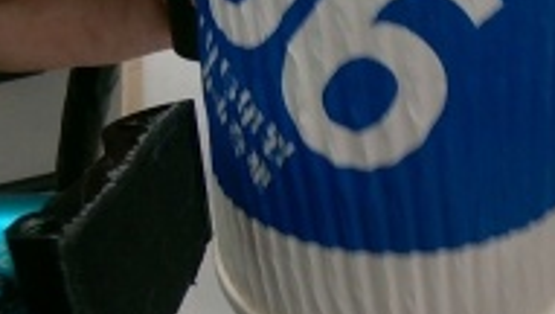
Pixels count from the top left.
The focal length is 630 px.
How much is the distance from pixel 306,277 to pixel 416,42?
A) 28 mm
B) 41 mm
B

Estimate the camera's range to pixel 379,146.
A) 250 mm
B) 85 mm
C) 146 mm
B

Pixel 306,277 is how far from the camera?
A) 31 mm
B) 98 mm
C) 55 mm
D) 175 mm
B

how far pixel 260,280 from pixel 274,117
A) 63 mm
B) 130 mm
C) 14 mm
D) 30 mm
D

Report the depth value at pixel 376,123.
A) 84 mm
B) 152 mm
A

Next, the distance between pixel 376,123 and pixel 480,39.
18 mm

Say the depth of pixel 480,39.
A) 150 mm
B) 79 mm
B

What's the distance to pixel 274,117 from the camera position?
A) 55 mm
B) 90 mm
B

